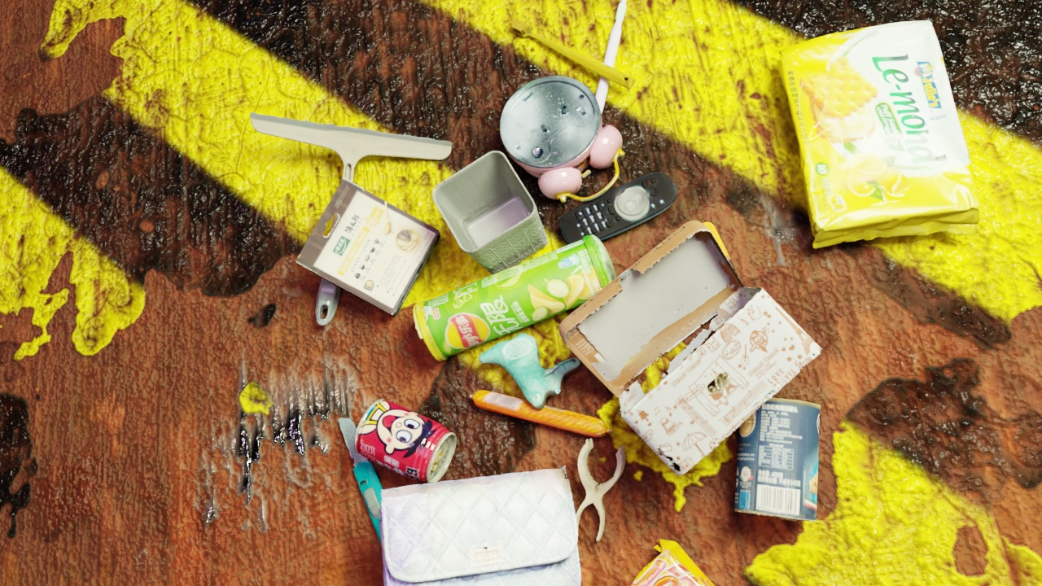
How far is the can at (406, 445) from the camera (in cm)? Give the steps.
Opposite edges: (358, 422), (451, 461)
Physical size across the view ≈ 10.9 cm
Size in the image = √((451 - 358)² + (461 - 422)²) = 101 px
Focal length ≈ 750 px
Distance = focal length × physical size / size in the image = 750 × 10.9 / 101 = 80.9 cm
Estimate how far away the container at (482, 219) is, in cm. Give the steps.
Opposite edges: (461, 169), (521, 261)
Physical size across the view ≈ 12.3 cm
Size in the image = √((521 - 461)² + (261 - 169)²) = 110 px
Distance = focal length × physical size / size in the image = 750 × 12.3 / 110 = 83.9 cm
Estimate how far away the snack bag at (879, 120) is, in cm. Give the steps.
Opposite edges: (860, 28), (899, 236)
Physical size across the view ≈ 22.3 cm
Size in the image = √((899 - 860)² + (236 - 28)²) = 212 px
Distance = focal length × physical size / size in the image = 750 × 22.3 / 212 = 78.9 cm
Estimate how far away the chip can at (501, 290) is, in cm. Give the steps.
Opposite edges: (418, 335), (610, 258)
Physical size across the view ≈ 22.9 cm
Size in the image = √((610 - 418)² + (335 - 258)²) = 207 px
Distance = focal length × physical size / size in the image = 750 × 22.9 / 207 = 83.0 cm
